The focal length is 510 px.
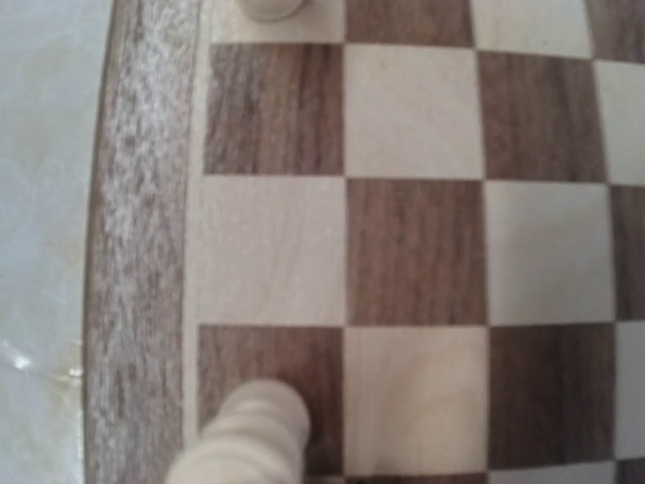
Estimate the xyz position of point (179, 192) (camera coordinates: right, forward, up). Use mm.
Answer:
(-29, 105, 11)

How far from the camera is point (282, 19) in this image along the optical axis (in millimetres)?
110

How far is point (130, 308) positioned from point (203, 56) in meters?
0.057

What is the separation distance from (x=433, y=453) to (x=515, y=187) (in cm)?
5.8

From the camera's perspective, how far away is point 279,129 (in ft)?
0.351

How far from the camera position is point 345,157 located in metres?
0.106

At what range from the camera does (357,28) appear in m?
0.110

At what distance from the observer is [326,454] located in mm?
99

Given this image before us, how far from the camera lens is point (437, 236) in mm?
104

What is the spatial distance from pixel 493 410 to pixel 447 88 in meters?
0.069

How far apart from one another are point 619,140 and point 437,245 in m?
0.051

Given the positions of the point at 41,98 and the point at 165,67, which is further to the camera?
the point at 41,98

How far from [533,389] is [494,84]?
2.63 inches

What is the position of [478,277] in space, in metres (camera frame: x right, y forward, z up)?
(0.033, 0.103, -0.007)

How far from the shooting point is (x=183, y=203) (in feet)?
0.345

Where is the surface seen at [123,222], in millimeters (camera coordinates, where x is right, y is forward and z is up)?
(-41, 105, 4)

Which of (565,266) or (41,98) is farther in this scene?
(41,98)

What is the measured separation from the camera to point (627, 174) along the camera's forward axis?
10.6cm

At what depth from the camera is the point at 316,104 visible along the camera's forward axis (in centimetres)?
10.8

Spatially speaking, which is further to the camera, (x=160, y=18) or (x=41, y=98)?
(x=41, y=98)

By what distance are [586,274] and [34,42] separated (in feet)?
0.524
